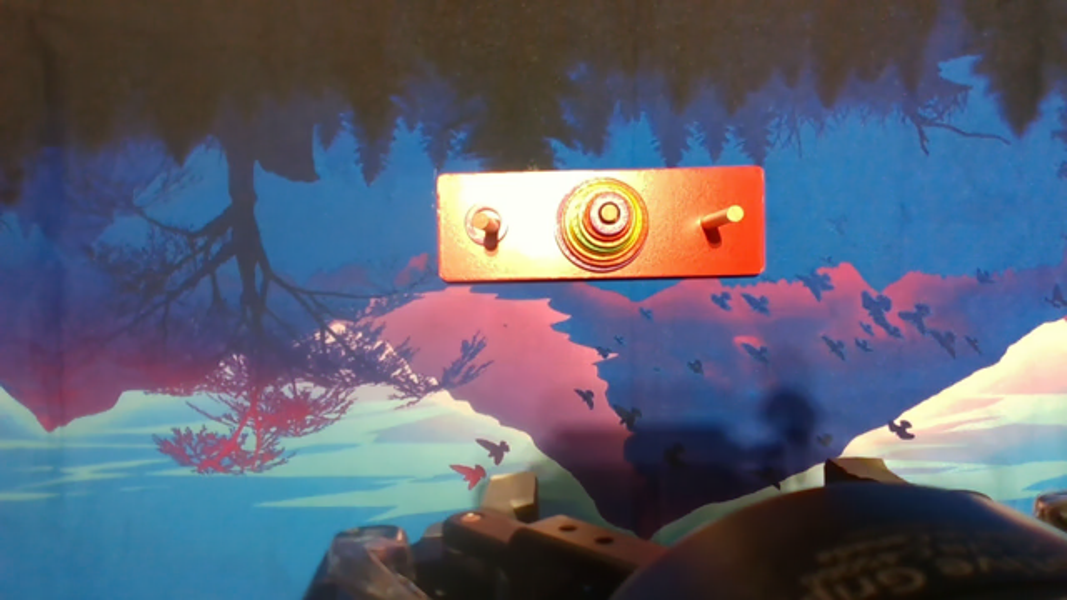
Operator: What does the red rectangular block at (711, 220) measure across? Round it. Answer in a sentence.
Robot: The span of the red rectangular block at (711, 220) from edge to edge is 0.06 metres.
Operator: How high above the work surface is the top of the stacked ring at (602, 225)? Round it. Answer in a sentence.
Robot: Measured up from the work surface, the highest point of the stacked ring at (602, 225) is at 0.07 metres.
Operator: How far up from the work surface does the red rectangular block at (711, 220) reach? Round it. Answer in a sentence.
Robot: As it sits, the red rectangular block at (711, 220) is 0.07 metres tall.
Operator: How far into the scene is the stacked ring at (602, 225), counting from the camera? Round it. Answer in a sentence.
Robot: In camera coordinates, the stacked ring at (602, 225) has a depth of 0.36 metres.
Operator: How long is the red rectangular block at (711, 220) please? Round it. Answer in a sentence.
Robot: The length of the red rectangular block at (711, 220) is about 0.18 metres.
